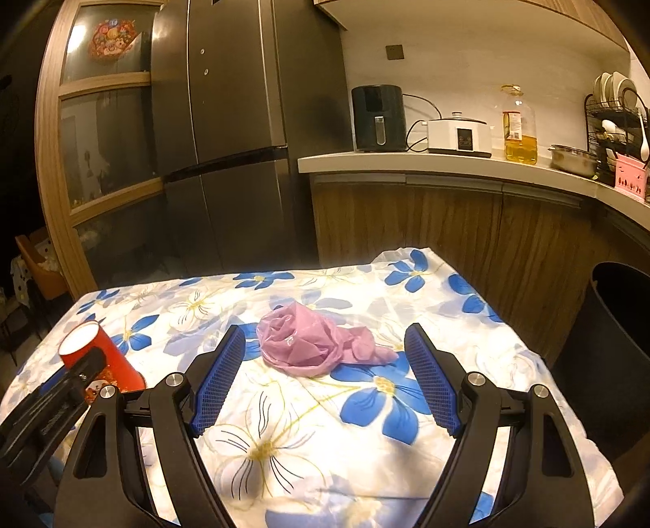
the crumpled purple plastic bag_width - 5cm
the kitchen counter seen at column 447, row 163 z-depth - 59cm
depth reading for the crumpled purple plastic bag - 19cm
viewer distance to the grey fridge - 68cm
